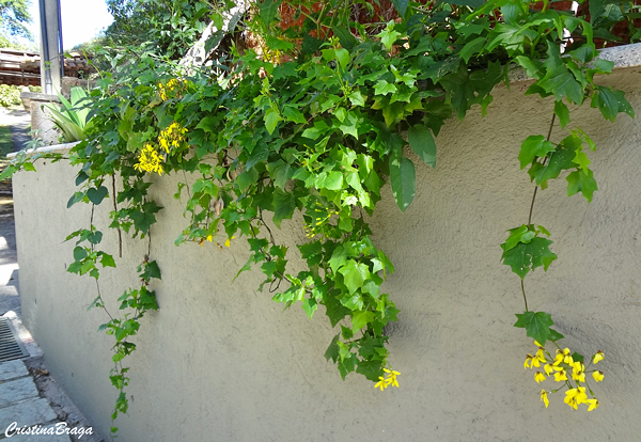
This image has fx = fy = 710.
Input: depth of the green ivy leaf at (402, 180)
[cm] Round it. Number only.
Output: 135
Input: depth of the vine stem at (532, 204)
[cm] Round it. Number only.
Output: 126
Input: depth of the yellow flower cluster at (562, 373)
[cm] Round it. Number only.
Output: 121
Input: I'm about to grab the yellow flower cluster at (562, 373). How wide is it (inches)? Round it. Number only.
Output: 6
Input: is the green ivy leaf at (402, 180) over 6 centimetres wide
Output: No.
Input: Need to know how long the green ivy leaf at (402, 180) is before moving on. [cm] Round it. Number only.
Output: 10
